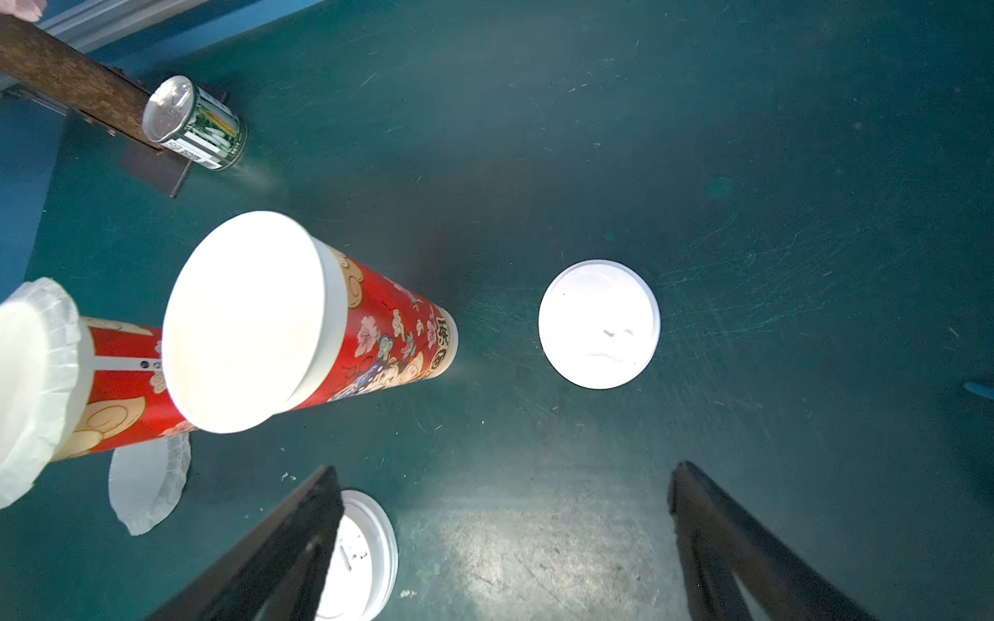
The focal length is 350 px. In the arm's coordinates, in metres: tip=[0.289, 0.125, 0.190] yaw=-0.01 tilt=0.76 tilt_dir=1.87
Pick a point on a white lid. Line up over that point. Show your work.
White lid: at (598, 311)
Spot straight below the gripper: (565, 427)
Error right in the picture ≈ 0.029 m
Error up in the picture ≈ 0.078 m
Picture right, in the arm's axes = (cos(yaw), sin(yaw)) = (cos(-0.01), sin(-0.01)) = (1.000, -0.010)
Picture up, in the arm's axes = (-sin(yaw), cos(yaw)) = (0.010, 1.000)
Move = error right · picture right + error up · picture up = 0.029 · (1.000, -0.010) + 0.078 · (0.010, 1.000) = (0.030, 0.078) m
Target = tip + move = (0.289, 0.125) + (0.030, 0.078) = (0.319, 0.203) m
Distance to move = √(0.030² + 0.078²) = 0.084 m
Already lined up (within 0.02 m)? 0.084 ≥ 0.02, so no
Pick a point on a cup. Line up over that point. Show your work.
Cup: at (288, 328)
Spot straight below the gripper: (565, 427)
Error right in the picture ≈ -0.094 m
Error up in the picture ≈ 0.046 m
Picture right, in the arm's axes = (cos(yaw), sin(yaw)) = (cos(-0.01), sin(-0.01)) = (1.000, -0.010)
Picture up, in the arm's axes = (-sin(yaw), cos(yaw)) = (0.010, 1.000)
Move = error right · picture right + error up · picture up = -0.094 · (1.000, -0.010) + 0.046 · (0.010, 1.000) = (-0.094, 0.047) m
Target = tip + move = (0.289, 0.125) + (-0.094, 0.047) = (0.195, 0.172) m
Distance to move = √((-0.094)² + 0.047²) = 0.105 m
Already lined up (within 0.02 m)? 0.105 ≥ 0.02, so no
